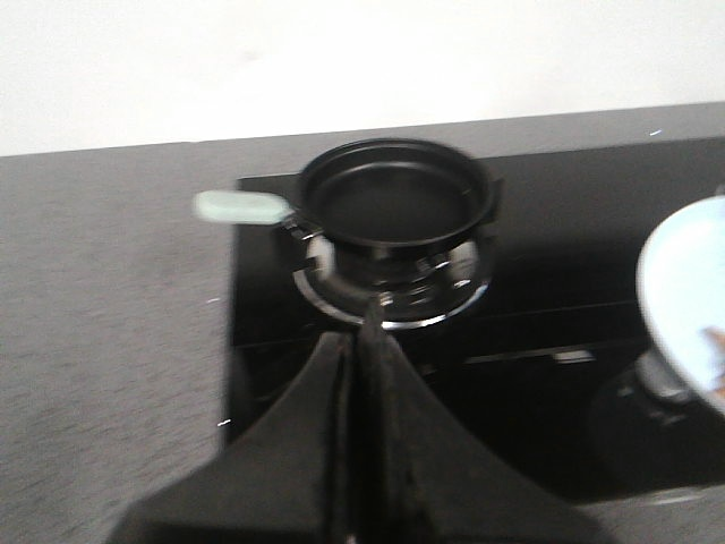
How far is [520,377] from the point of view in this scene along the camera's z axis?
40.8 centimetres

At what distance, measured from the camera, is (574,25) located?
0.674 metres

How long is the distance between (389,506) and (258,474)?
0.063 feet

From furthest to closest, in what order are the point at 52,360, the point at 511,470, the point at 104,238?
the point at 104,238 → the point at 52,360 → the point at 511,470

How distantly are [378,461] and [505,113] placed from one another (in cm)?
71.5

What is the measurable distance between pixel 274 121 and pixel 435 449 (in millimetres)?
669

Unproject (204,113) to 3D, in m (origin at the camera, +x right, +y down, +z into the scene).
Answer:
(-0.195, -0.163, 0.685)

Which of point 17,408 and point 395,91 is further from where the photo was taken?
point 395,91

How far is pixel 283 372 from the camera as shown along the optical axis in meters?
0.417

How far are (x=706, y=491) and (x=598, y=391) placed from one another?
0.084 m

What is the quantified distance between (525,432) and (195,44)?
526 millimetres

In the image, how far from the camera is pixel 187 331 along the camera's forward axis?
17.97 inches

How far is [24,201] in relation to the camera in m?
0.606

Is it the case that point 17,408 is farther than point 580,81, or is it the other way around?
point 580,81

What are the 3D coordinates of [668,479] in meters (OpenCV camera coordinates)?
(0.190, 0.145, 0.348)

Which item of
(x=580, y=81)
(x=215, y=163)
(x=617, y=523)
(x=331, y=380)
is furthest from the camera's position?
(x=580, y=81)

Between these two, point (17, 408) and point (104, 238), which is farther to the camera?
point (104, 238)

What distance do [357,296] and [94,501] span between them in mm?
229

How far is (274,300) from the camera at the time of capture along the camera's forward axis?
1.561 feet

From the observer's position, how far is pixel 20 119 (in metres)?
0.656

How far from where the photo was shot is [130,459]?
0.370m

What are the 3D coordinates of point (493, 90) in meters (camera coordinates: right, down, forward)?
(0.167, -0.201, 0.715)

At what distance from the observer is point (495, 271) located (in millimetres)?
496
